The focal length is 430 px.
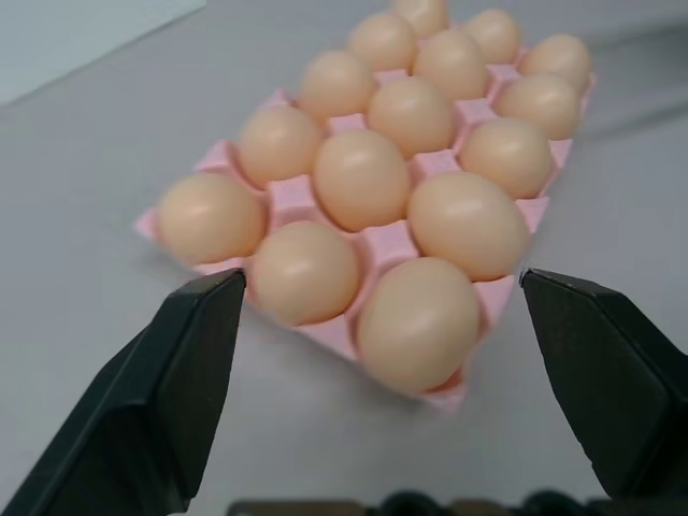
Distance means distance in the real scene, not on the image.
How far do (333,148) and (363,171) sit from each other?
0.01 m

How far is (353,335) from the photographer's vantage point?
0.468 feet

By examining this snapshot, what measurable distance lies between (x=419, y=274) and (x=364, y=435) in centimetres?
6.1

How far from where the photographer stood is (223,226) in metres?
0.15

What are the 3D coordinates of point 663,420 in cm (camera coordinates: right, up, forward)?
(4.6, -2.3, 6.1)

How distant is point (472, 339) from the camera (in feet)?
0.44

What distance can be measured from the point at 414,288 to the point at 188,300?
0.250 ft

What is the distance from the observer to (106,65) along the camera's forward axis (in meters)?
0.27

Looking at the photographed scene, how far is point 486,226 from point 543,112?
8.3 centimetres

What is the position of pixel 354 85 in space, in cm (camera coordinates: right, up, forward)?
(0.4, 8.1, 19.5)

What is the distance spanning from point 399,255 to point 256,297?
0.05 meters

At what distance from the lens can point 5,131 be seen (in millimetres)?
232

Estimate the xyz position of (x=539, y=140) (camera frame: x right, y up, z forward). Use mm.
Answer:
(81, 50, 176)

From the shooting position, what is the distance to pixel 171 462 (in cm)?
6.4

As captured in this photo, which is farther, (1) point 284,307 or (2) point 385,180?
(2) point 385,180

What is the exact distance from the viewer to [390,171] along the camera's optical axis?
16.7 cm

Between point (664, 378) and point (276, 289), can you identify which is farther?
point (276, 289)

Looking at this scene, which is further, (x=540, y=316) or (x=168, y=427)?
(x=540, y=316)

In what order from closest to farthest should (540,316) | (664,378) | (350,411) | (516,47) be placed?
(664,378) < (540,316) < (350,411) < (516,47)

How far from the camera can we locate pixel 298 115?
180mm

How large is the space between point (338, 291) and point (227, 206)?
0.05 meters

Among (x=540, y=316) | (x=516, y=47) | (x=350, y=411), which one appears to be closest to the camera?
(x=540, y=316)

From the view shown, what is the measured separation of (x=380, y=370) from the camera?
133mm
